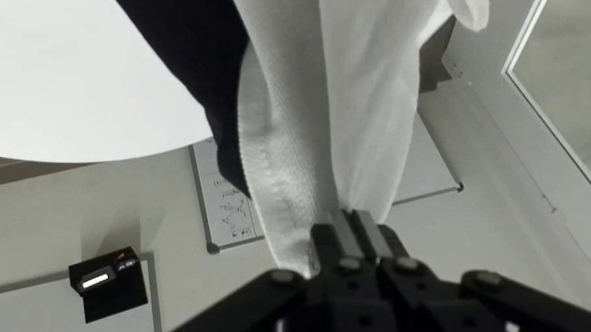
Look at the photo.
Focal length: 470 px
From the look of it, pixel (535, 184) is 1755 mm from the camera.
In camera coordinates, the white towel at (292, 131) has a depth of 183 mm.
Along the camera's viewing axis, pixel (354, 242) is 147 mm out.
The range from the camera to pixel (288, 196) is 181 mm.
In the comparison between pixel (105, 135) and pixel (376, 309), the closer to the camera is pixel (376, 309).
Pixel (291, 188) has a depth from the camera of 181 mm.
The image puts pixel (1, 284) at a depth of 1640 mm.
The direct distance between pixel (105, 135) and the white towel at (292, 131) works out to 761 mm.
